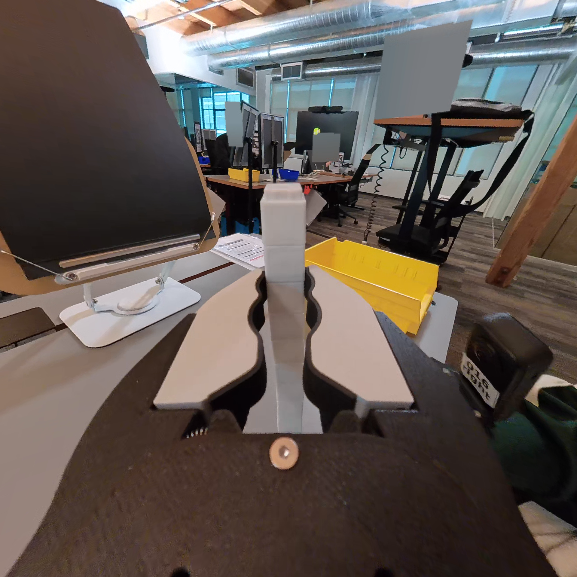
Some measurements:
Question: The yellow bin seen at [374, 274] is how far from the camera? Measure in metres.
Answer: Around 0.67 m

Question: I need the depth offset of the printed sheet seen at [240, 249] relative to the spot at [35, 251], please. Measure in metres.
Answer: Around 0.53 m

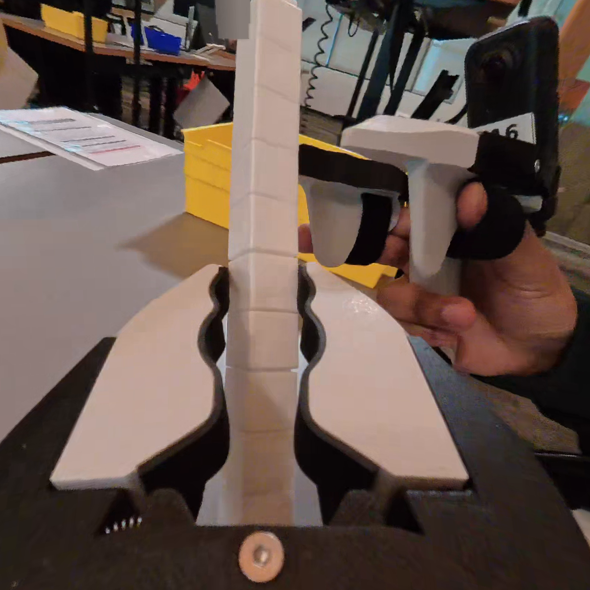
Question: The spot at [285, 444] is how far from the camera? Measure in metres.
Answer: Around 0.13 m

